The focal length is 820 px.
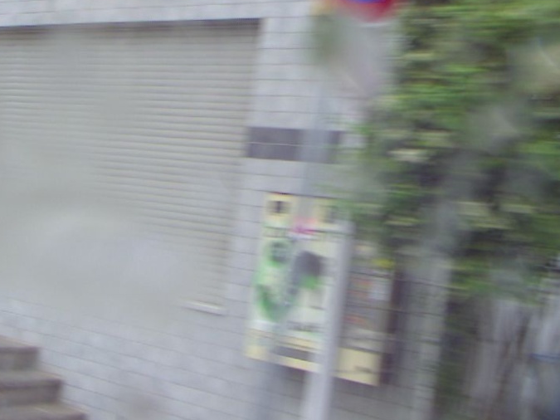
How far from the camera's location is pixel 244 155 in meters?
5.88

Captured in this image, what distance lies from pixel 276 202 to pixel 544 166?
8.32 ft

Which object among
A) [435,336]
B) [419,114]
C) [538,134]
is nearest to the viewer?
[538,134]

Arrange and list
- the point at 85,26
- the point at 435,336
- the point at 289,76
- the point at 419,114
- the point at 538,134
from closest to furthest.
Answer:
the point at 538,134 → the point at 419,114 → the point at 435,336 → the point at 289,76 → the point at 85,26

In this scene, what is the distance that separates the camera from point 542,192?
2936 mm

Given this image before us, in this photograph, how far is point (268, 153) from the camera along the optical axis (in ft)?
18.4

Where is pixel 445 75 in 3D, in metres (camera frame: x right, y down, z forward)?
(0.61, -0.48, 3.06)

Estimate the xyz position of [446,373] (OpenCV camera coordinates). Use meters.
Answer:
(0.87, 0.82, 4.25)

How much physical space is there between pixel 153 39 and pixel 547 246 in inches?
165

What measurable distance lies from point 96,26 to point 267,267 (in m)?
2.68

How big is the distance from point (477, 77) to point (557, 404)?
1.83 metres

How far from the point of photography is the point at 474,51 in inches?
120

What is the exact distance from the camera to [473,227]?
2992 mm

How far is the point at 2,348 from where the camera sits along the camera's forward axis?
6314 millimetres

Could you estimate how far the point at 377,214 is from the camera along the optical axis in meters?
3.27

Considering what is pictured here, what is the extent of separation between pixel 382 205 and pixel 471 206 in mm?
353

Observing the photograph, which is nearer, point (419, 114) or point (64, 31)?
point (419, 114)

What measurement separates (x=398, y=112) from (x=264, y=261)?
7.31 ft

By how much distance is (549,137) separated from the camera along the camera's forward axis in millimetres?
2876

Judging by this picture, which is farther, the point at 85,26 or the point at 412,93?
the point at 85,26

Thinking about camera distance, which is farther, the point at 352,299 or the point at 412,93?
the point at 352,299

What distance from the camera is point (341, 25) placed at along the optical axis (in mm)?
3050

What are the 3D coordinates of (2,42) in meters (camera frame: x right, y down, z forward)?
(-2.43, -1.41, 7.28)
